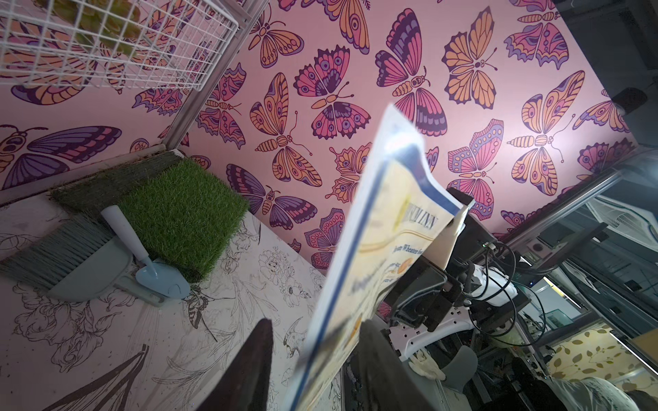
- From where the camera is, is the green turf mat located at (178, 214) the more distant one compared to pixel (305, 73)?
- no
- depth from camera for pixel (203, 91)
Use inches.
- 26.2 inches
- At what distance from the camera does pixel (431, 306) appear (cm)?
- 27.8 centimetres
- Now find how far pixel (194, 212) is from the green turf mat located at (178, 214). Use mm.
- 41 millimetres
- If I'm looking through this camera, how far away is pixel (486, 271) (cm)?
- 45.2 centimetres
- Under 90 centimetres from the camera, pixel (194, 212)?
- yes
